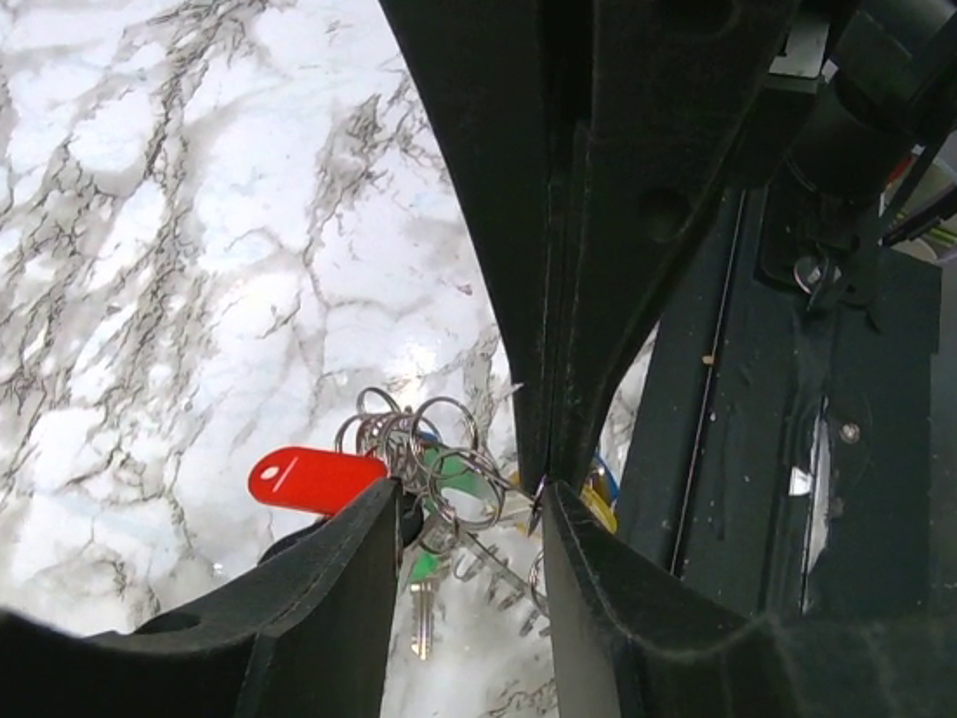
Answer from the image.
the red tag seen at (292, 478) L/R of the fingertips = left
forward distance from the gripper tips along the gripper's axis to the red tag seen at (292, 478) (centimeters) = 3.3
